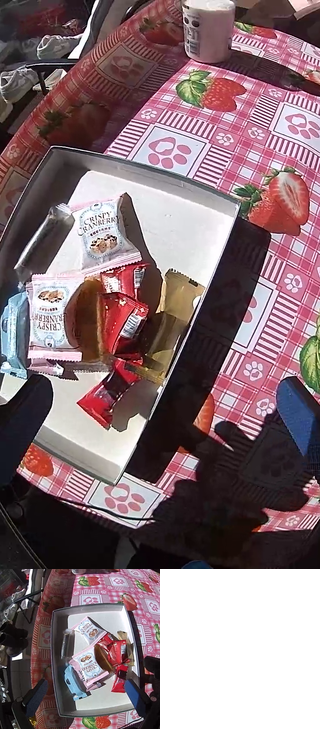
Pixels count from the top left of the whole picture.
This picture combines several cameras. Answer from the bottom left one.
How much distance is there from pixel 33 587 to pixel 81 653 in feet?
2.086

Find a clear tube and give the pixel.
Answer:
(66, 644)

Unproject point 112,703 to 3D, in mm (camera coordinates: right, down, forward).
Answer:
(87, 147, 207)

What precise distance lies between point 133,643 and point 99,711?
0.197m

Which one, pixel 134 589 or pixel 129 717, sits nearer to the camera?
pixel 129 717

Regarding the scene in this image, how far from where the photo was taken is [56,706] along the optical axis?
0.222 m

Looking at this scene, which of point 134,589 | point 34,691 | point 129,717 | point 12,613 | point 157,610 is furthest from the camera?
point 12,613

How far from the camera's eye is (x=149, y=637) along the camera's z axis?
228mm

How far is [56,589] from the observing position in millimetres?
294

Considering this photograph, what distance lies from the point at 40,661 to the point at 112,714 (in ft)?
0.760

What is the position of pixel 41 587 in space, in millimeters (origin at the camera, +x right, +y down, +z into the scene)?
(-287, -446, 514)

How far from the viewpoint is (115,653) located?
0.191 metres

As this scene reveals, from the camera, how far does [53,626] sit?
0.794ft

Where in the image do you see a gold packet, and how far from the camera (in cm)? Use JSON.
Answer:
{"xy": [123, 635], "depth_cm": 22.5}

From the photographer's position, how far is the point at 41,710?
0.195 m

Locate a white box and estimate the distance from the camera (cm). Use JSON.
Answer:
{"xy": [58, 656], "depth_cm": 24.7}

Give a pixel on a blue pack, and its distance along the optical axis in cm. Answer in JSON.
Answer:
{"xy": [73, 684], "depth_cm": 21.6}

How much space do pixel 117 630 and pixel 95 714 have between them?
0.233 meters

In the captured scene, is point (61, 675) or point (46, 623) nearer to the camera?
point (61, 675)

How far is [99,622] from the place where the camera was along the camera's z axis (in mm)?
252

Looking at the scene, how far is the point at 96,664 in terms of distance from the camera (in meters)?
0.197
